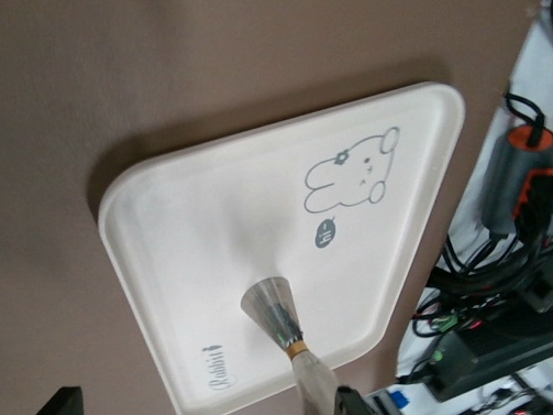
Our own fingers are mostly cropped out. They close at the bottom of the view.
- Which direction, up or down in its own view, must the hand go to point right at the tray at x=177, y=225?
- up
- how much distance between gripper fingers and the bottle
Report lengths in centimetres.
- 13.2 centimetres
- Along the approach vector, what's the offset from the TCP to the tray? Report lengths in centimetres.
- 8.1 centimetres
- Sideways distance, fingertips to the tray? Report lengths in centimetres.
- left 2.2 centimetres
